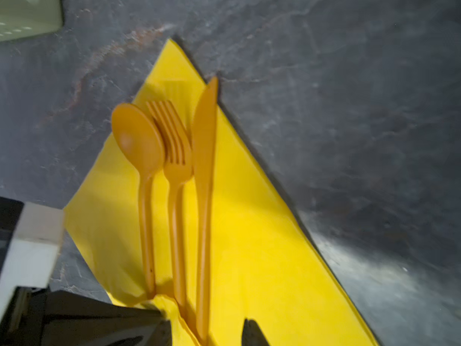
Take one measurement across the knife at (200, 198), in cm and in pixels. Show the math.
Physical span ≈ 14.7 cm
Opposite edges: (196, 325), (205, 89)
Span in pixels = √((205 − 196)² + (325 − 89)²) = 236 px
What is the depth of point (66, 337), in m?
0.154
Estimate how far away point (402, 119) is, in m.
0.096
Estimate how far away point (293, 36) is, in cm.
10.9
